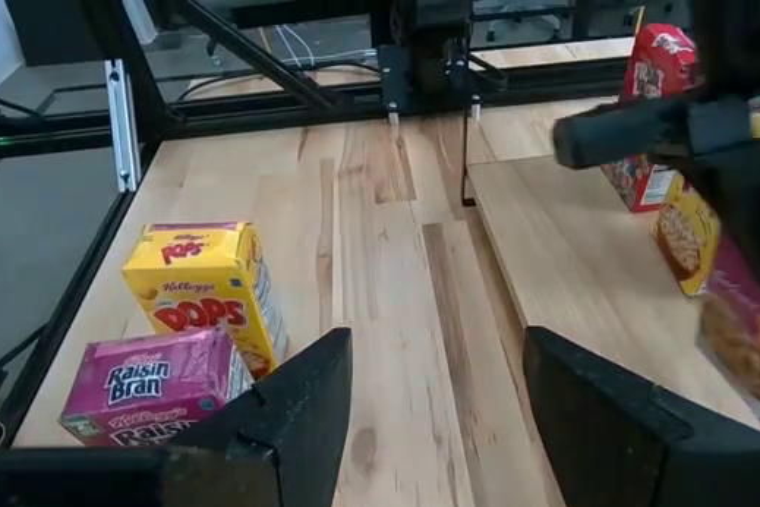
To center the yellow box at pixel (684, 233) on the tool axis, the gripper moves 18.9 cm right and 4.0 cm down.
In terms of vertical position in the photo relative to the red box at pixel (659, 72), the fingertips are further down.
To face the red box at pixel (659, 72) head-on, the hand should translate 17.7 cm right and 6.6 cm up.
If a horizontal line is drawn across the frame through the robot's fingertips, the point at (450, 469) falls below it.
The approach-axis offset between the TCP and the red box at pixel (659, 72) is 27.3 cm.
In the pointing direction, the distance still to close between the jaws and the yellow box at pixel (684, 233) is 22.3 cm.
